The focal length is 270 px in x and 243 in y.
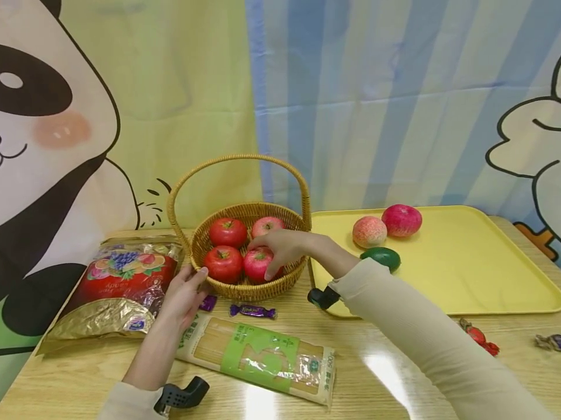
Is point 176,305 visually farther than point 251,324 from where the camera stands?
No

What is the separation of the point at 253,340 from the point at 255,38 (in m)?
0.531

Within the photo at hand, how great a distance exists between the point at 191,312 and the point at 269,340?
13.6 centimetres

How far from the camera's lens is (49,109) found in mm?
454

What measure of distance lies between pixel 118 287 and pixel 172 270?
0.343 ft

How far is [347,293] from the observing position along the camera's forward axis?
0.359 meters

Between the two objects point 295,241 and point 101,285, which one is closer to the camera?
point 295,241

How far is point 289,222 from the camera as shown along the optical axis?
24.83 inches

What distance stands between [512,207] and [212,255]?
2.335ft

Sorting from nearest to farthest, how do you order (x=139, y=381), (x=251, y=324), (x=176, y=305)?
(x=139, y=381)
(x=176, y=305)
(x=251, y=324)

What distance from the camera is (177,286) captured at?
0.435 metres

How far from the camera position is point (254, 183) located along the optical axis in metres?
0.605

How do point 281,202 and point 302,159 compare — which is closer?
point 302,159

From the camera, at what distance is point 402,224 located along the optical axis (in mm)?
605

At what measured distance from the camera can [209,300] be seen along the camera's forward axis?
20.68 inches

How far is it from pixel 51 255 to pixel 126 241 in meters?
0.148

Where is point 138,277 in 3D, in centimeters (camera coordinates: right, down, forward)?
(-27.9, 14.8, 51.7)

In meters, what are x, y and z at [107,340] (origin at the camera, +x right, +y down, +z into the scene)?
(-0.311, 0.262, 0.467)

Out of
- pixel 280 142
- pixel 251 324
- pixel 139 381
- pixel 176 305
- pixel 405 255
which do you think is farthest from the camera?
pixel 405 255

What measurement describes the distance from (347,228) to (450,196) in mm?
266

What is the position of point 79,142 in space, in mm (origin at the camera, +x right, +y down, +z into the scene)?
(-392, -148, 504)

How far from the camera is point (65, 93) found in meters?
0.458

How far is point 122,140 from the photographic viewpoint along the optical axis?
526 millimetres
